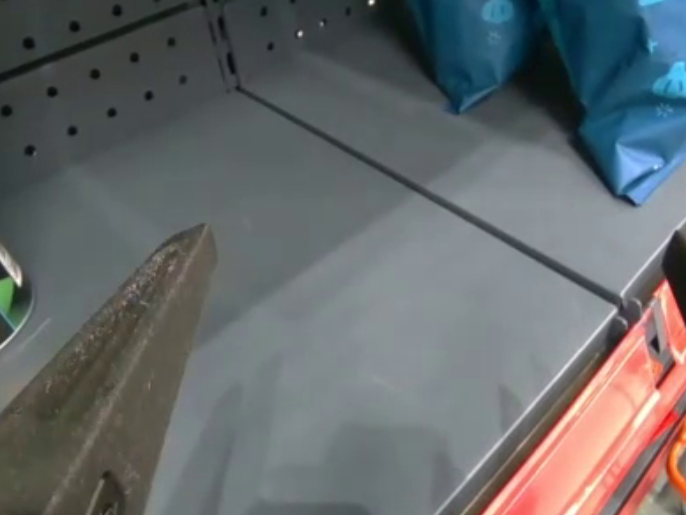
Query: How far off is the spot at column 635, row 232 from whoever took this picture? A rough figure will do.
Result: Approx. 0.27 metres.
Query: How much distance separates the camera from the spot at column 87, row 345? A rough figure will do.
Result: Approx. 0.09 metres.
Query: I need the depth offset of the spot at column 685, row 492 relative to the spot at column 349, row 84, please. A rough figure will do.
Result: Approx. 0.55 metres.
Query: how far between the spot at column 87, row 345 and the spot at column 186, row 457
A rough figure will do.
Result: Approx. 0.14 metres.
